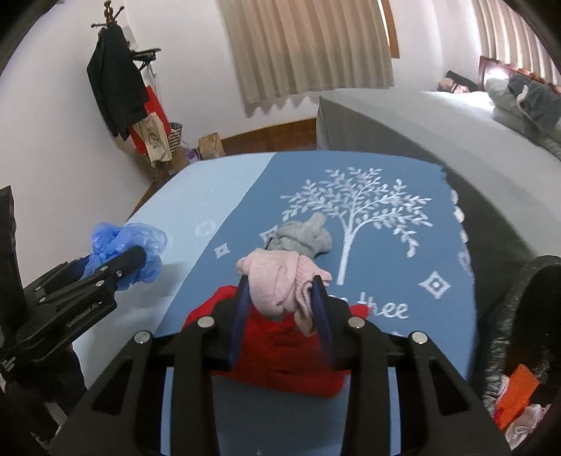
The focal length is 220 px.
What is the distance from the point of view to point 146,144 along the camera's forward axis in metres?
1.079

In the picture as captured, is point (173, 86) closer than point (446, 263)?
No

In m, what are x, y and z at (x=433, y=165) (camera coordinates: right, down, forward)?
(0.278, -0.120, 0.310)

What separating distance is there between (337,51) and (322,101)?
0.731 meters

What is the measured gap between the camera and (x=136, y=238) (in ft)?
0.523

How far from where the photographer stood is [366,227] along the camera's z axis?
0.770 feet

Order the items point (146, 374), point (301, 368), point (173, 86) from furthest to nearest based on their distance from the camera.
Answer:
point (173, 86) → point (301, 368) → point (146, 374)

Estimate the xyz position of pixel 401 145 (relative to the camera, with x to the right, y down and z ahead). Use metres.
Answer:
(0.421, -0.299, 0.627)

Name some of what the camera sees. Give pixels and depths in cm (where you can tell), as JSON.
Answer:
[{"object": "black bin", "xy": [519, 316]}, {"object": "red knitted glove", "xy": [281, 354], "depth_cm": 13.5}]

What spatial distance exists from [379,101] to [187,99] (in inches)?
66.48

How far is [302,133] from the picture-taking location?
198.8 centimetres

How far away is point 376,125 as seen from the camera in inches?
30.24

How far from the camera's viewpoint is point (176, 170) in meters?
1.506

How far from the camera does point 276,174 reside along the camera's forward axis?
369 mm

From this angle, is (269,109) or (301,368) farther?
(269,109)

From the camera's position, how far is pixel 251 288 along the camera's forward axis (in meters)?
0.117

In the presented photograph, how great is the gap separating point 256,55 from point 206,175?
1.681 m

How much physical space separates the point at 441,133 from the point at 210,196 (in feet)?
2.412
